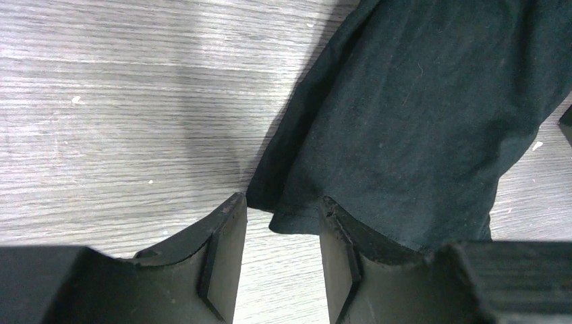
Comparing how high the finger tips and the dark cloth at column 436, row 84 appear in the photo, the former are lower.
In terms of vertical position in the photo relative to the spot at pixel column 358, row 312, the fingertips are further up.
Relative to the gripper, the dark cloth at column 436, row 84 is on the right.
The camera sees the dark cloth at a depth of 173mm.
